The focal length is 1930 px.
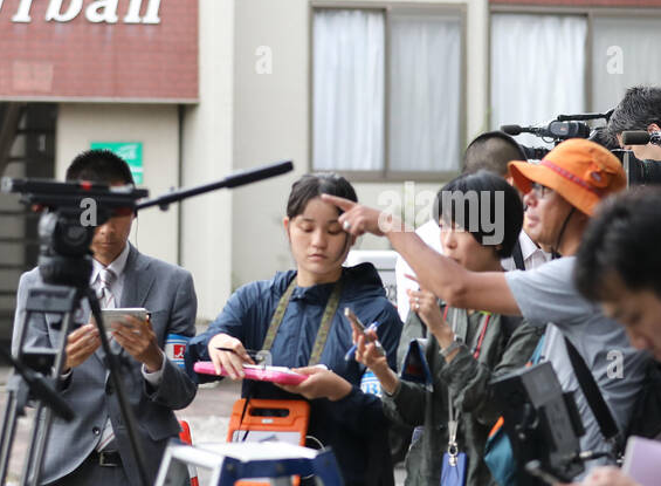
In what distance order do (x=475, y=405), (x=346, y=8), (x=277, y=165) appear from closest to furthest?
(x=277, y=165)
(x=475, y=405)
(x=346, y=8)

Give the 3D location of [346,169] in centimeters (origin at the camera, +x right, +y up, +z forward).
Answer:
(18, 78, 2047)

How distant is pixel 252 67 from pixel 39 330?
14.6 meters

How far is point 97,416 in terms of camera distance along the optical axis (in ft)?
21.0

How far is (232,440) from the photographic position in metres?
5.95

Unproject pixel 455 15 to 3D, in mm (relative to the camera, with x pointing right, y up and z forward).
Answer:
(1342, 2433, 20647)

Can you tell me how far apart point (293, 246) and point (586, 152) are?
3.34 ft

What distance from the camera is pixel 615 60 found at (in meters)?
20.9

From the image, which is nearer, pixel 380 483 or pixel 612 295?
pixel 612 295

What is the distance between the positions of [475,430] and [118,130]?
48.0 ft

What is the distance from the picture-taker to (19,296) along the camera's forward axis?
6.16 m

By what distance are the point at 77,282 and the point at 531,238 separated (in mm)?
1555

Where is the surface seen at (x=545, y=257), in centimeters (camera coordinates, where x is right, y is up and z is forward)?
(78, -5, 695)

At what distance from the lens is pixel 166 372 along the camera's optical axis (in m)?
6.28

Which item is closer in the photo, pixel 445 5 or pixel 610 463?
pixel 610 463

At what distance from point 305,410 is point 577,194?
43.0 inches

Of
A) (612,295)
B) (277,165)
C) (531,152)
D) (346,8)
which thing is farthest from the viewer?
(346,8)

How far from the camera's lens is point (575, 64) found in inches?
819

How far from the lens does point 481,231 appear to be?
235 inches

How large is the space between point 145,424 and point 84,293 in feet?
4.89

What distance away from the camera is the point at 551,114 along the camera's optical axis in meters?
20.7

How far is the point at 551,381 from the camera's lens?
16.7 feet
